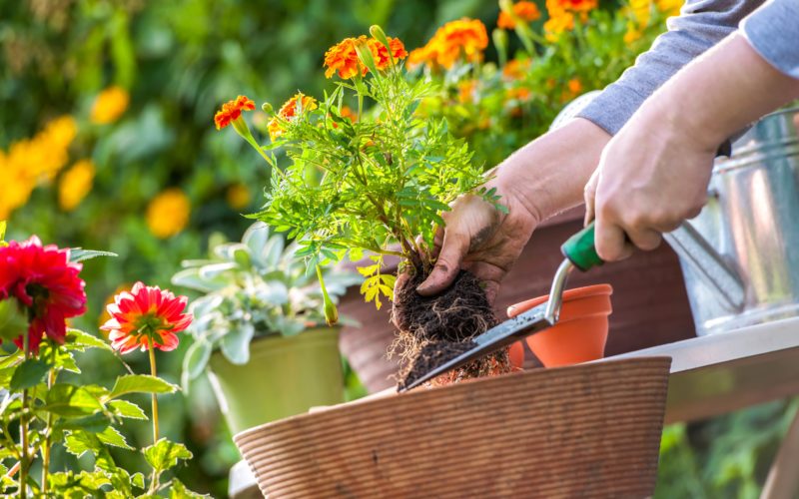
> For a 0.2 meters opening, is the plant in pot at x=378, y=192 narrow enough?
nope
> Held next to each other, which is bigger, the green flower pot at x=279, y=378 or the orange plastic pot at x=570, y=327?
green flower pot
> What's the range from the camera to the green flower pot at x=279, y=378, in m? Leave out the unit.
1.85
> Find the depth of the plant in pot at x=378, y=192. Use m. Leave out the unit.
1.24
